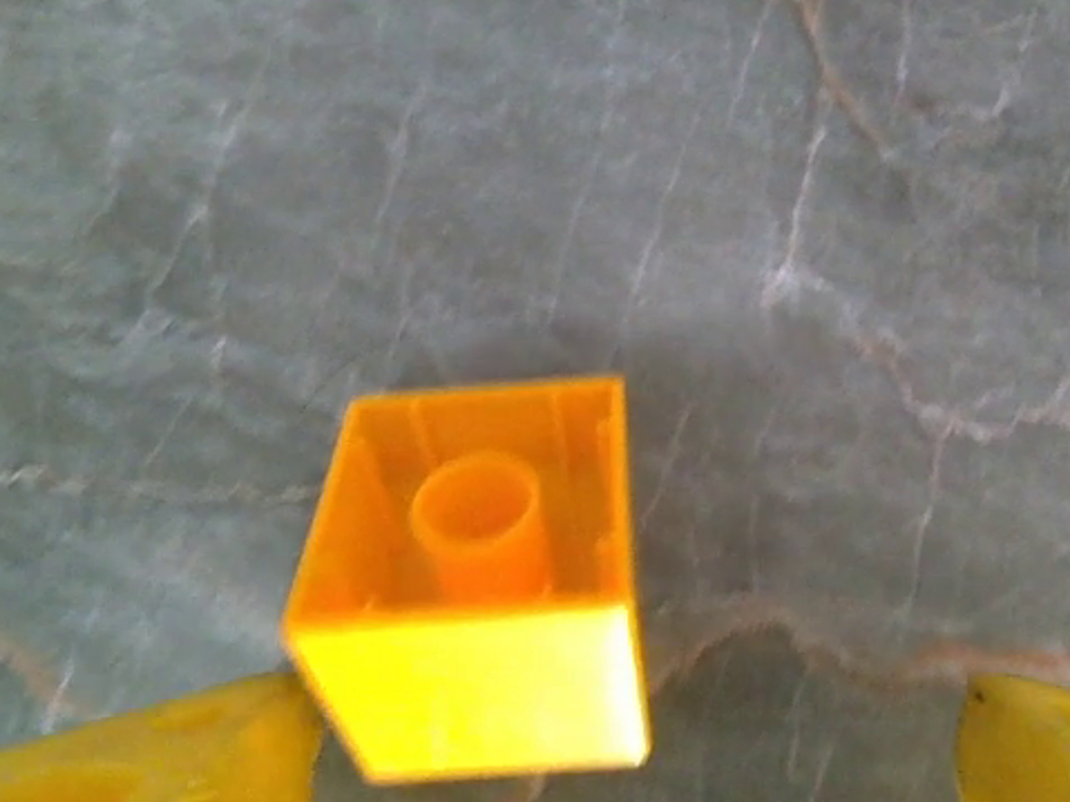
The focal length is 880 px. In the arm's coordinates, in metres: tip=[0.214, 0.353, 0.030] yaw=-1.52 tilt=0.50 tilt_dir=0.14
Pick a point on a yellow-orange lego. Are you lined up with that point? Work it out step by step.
Yellow-orange lego: at (474, 575)
Going straight down, the gripper lands at: (640, 716)
Gap right in the picture: about -0.016 m
Gap up in the picture: about 0.016 m
Picture right, in the arm's axes = (cos(yaw), sin(yaw)) = (cos(-1.52), sin(-1.52)) = (0.051, -0.999)
Picture up, in the arm's axes = (-sin(yaw), cos(yaw)) = (0.999, 0.051)
Move = gap right * picture right + gap up * picture up = -0.016 * (0.051, -0.999) + 0.016 * (0.999, 0.051) = (0.015, 0.017) m
New position = tip + move = (0.214, 0.353) + (0.015, 0.017) = (0.229, 0.370) m
Distance to move = sqrt(0.015^2 + 0.017^2) = 0.023 m
Lined up (within 0.02 m)? 0.023 >= 0.02, so no
